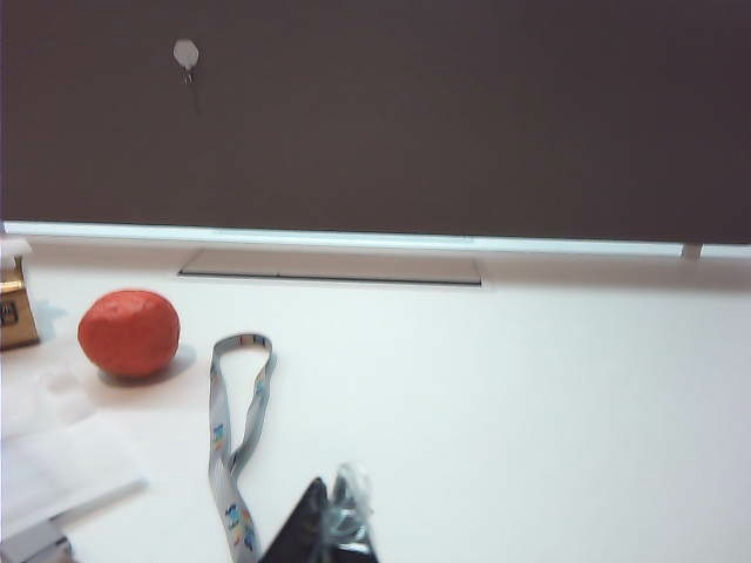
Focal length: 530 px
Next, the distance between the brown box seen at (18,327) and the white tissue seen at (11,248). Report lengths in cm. 7.3 centimetres
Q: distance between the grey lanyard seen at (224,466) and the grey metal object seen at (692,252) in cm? 68.1 centimetres
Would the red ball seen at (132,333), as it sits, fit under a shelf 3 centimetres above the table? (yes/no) no
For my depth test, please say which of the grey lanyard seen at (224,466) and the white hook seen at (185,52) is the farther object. the white hook
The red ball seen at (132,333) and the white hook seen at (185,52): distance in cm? 40.5 centimetres
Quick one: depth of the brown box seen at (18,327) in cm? 47.1 centimetres
